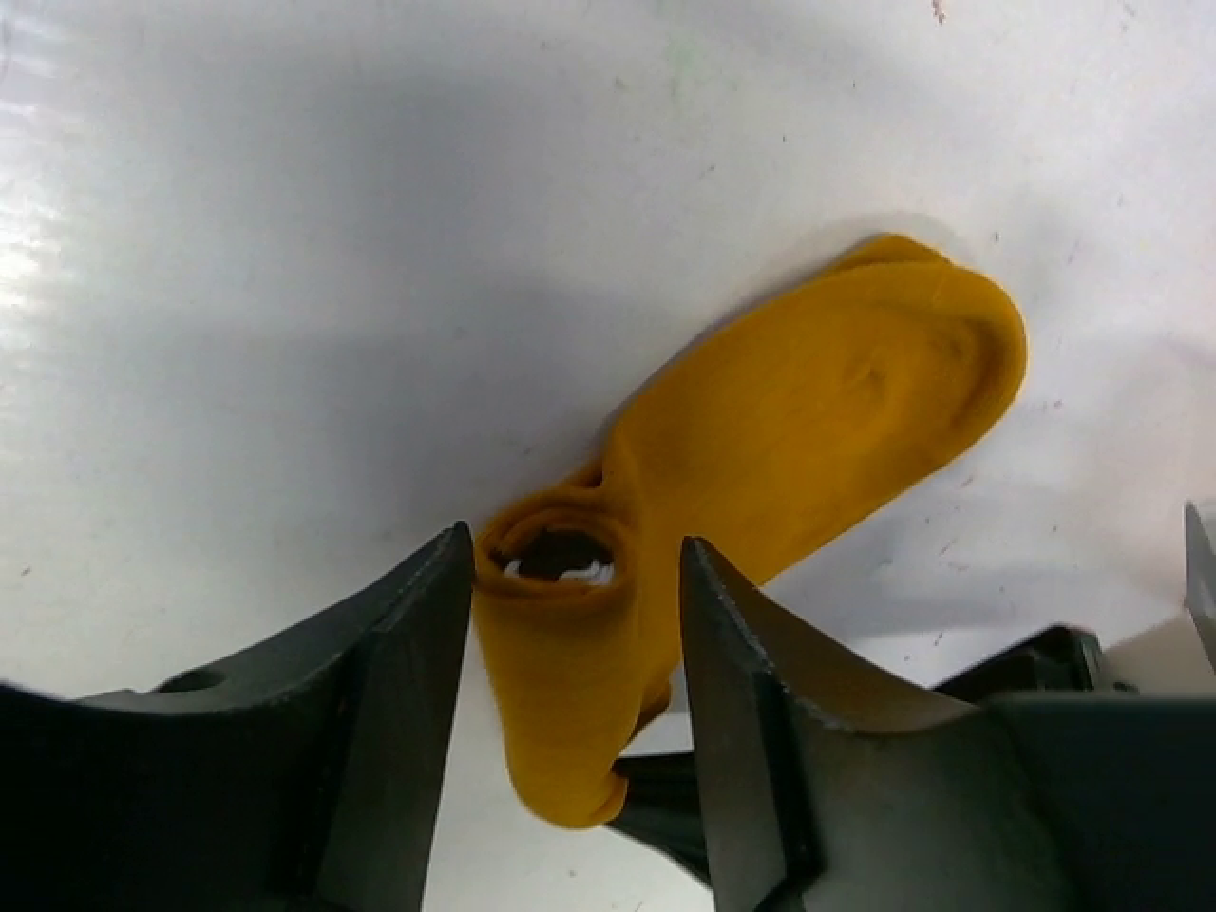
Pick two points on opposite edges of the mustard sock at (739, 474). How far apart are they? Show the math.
Physical size: about 14.9 cm
Edge pixels: (502, 720), (946, 261)
Size in the image = sqrt((946 - 502)^2 + (720 - 261)^2) = 639 px
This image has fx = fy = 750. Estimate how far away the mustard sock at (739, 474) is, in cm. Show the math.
Distance = focal length * physical size / size in the image = 750 * 14.9 / 639 = 17.5 cm
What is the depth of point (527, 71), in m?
0.130
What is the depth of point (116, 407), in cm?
12.9
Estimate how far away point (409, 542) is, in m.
0.168
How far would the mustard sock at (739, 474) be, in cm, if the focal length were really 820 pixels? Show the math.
Distance = focal length * physical size / size in the image = 820 * 14.9 / 639 = 19.1 cm
